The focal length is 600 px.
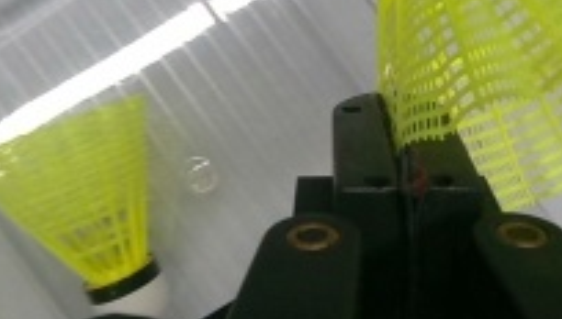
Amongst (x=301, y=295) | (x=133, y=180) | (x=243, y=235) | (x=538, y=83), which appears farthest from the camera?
(x=243, y=235)

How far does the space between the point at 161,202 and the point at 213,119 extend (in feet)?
0.13

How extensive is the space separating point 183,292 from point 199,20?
110 millimetres

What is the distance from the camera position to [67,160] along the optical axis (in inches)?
7.64

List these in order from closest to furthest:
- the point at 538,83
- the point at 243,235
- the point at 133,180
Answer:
the point at 538,83
the point at 133,180
the point at 243,235

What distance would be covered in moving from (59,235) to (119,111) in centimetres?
4.5

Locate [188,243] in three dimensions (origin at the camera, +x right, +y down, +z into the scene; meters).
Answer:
(-0.035, 0.033, 0.241)

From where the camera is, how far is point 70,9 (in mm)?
255

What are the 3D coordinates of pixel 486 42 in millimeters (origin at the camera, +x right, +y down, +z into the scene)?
(32, -18, 90)

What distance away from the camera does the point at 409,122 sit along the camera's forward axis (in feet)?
0.33

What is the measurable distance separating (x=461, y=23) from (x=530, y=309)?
0.05 m

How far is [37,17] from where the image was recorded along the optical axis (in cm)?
25.5

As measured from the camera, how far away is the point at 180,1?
0.832 ft

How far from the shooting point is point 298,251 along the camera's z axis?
0.08 meters

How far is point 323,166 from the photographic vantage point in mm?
243

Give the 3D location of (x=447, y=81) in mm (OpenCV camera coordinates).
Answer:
(27, -13, 95)

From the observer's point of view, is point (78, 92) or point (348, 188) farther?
point (78, 92)

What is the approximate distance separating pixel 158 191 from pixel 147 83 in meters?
0.04

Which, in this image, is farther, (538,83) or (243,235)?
(243,235)

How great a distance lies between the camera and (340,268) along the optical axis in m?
0.07

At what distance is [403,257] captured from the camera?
3.40 inches

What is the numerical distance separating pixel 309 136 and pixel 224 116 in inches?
1.39

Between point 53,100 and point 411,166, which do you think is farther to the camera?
point 53,100
